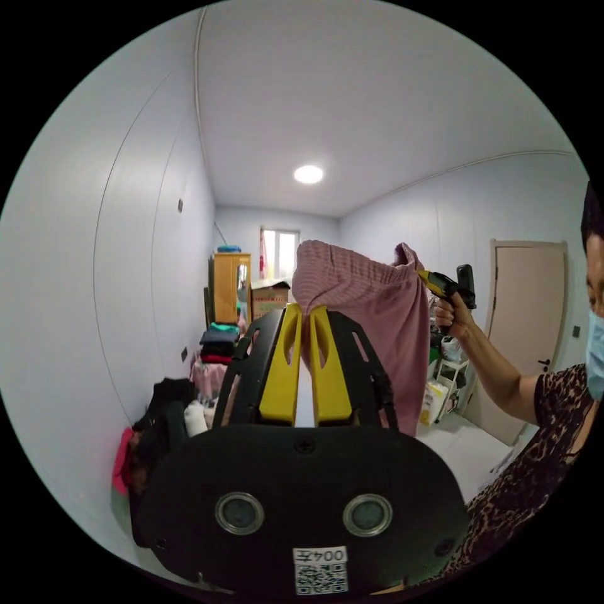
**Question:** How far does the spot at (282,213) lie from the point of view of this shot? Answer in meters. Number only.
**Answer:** 3.52

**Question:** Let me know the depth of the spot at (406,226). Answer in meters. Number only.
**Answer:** 2.16

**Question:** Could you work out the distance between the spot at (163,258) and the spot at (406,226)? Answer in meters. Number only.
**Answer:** 2.85

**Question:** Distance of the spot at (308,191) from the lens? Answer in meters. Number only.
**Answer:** 2.70

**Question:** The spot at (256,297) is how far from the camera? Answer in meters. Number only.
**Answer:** 2.90

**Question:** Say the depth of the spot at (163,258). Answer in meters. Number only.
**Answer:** 1.01

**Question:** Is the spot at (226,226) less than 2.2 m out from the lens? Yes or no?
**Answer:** No.

